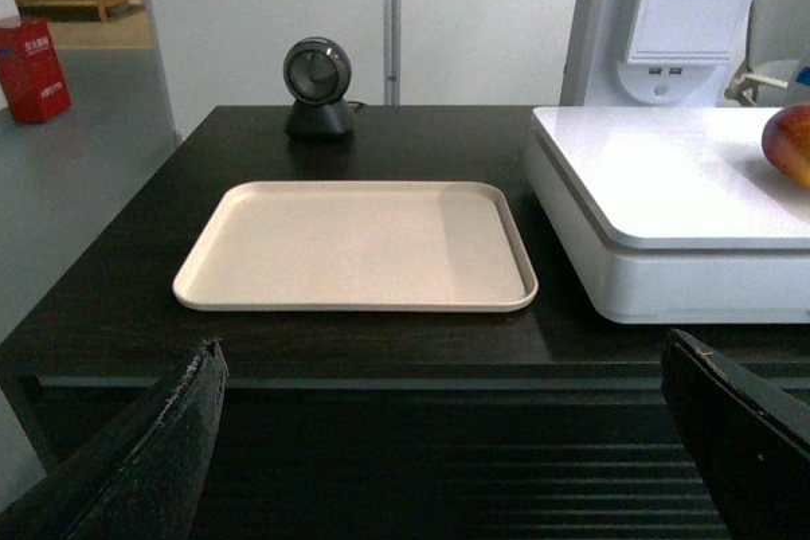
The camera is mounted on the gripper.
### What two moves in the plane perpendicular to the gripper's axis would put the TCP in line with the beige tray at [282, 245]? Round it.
The alignment correction needed for the beige tray at [282, 245] in the gripper's own frame is 11 centimeters left and 20 centimeters down.

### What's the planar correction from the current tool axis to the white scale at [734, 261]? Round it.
The gripper should go 22 centimeters right and 13 centimeters down.

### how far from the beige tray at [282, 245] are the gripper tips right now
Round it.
43 centimeters from the fingertips.

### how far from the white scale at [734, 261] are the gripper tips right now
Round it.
35 centimeters from the fingertips.

